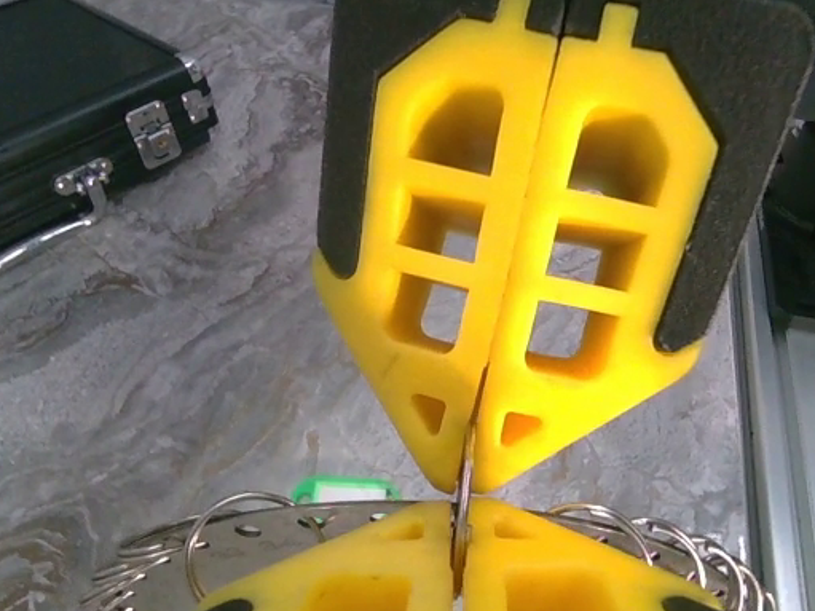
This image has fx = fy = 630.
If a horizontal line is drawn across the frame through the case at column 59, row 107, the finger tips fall below it.
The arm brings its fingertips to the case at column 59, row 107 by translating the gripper 9.3 in to the left, 0.6 in up and 12.4 in forward.
